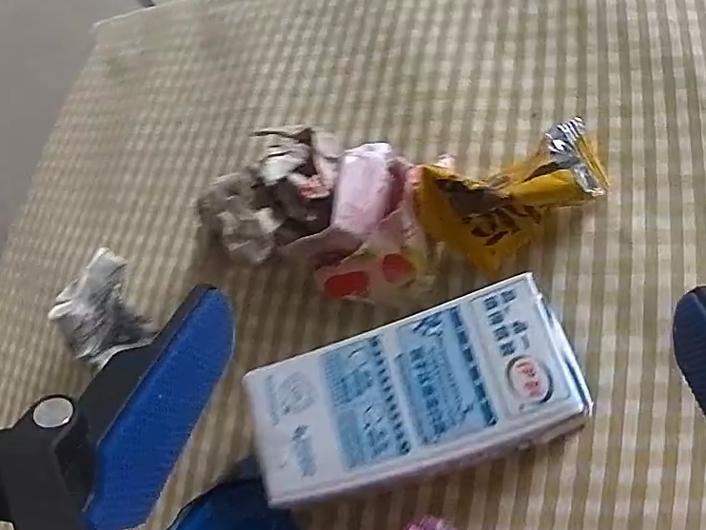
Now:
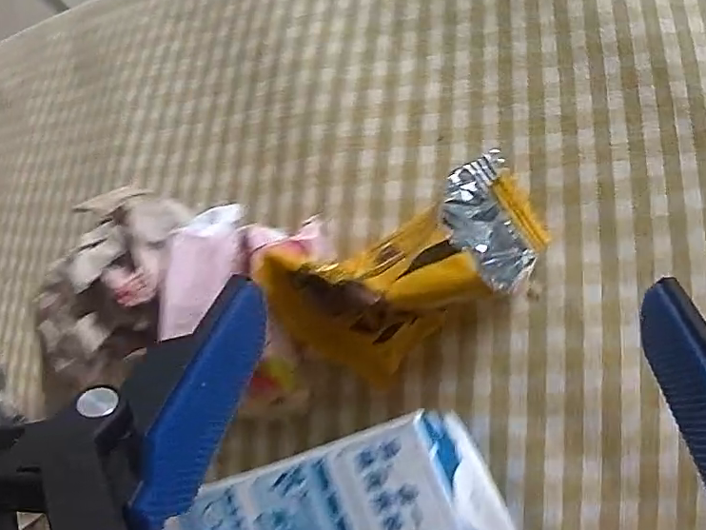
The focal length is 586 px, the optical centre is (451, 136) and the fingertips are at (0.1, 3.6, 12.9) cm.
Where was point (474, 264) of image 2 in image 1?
[573, 176]
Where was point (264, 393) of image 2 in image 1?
[400, 277]
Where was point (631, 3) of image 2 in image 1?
[673, 34]
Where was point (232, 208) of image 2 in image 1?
[382, 146]
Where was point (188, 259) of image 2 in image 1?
[357, 172]
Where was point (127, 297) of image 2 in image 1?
[309, 191]
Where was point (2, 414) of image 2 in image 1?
[121, 313]
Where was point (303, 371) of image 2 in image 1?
[433, 261]
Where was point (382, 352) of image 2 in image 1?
[489, 252]
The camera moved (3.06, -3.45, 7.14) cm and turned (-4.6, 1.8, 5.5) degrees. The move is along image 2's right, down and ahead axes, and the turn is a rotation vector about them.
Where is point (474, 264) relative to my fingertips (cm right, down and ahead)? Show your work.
In image 1: (573, 176)
Lens distortion: small
Without the rotation = (573, 176) rotated by (4.6, -1.8, -5.5) degrees = (555, 118)
Shift in y = 118 - 264 = -146 px
Pixels from centre = 118 - 136 = -18 px
Depth = (focal length * move down - pixels from centre * move ahead) / shift = (586 * (-3.45) - (-18) * 7.14) / (-146) = (-2021.7 - (-128.52)) / (-146) = -1893.18 / (-146) = 13.0 cm
Right of the camera = (x - centre x) * depth / focal length = (474 - 451) * 13.0 / 586 = 0.5 cm
Down from the camera = (y - centre y) * depth / focal length = (264 - 136) * 13.0 / 586 = 2.8 cm
From the fingertips = (right, down, depth) - fingertips = (0.5, 2.8, 13.0) - (0.1, 3.6, 12.9) = (0.4, -0.8, 0.1) cm
Between the fingers? yes
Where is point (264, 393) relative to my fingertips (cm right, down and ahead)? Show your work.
In image 1: (400, 277)
Lens distortion: too large to triangulate
Depth ≈ 14.7 cm
Right of the camera ≈ -5.2 cm
Down from the camera ≈ 7.2 cm
From the fingertips = (right, down, depth) - fingertips = (-5.2, 7.2, 14.7) - (0.1, 3.6, 12.9) = (-5.3, 3.6, 1.8) cm
Between the fingers? no
